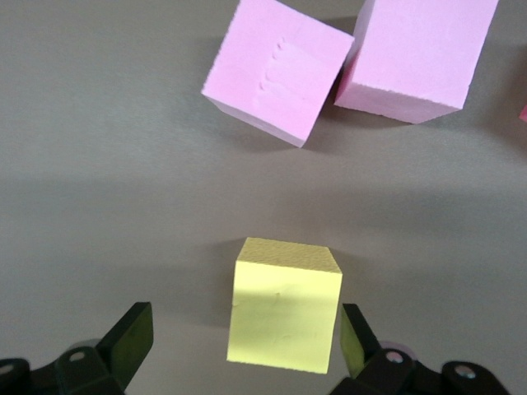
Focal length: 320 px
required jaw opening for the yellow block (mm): 60
